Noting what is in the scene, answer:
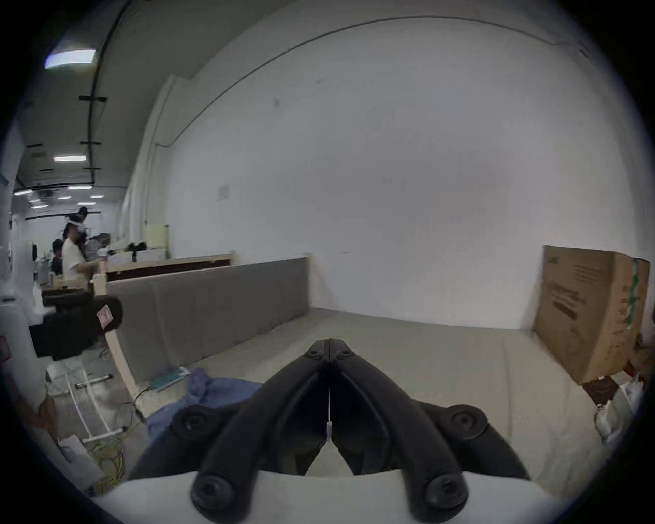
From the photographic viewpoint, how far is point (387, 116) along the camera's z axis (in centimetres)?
98.7

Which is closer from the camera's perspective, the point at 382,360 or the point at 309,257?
the point at 382,360

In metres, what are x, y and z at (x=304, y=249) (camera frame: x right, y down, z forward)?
(-0.166, -0.094, 1.366)

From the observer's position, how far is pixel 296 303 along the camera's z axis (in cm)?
117.7

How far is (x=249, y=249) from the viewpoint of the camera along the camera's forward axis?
1642 mm

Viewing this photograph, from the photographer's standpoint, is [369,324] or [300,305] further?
[300,305]

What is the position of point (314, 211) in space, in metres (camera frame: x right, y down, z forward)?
(-0.090, -0.351, 1.300)

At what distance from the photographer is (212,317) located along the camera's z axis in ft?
2.223

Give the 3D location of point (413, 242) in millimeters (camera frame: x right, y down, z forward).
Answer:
(484, -111, 1024)

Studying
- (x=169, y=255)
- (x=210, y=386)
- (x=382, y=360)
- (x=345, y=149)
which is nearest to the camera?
(x=210, y=386)

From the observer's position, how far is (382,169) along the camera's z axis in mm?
1056

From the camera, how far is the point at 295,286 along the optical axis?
3.850 feet

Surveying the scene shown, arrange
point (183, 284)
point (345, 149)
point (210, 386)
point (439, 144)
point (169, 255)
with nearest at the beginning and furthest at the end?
point (210, 386) → point (183, 284) → point (439, 144) → point (345, 149) → point (169, 255)

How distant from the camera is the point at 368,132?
106.1cm

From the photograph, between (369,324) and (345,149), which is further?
(345,149)

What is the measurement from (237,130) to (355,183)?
1.570m

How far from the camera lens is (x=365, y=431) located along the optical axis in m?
0.059

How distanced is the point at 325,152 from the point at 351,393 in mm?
1411

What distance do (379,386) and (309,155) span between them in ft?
4.831

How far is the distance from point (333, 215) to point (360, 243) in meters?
0.259

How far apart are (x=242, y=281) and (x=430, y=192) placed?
1.086 metres

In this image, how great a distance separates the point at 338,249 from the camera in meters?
1.243

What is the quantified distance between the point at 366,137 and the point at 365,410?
1351 mm
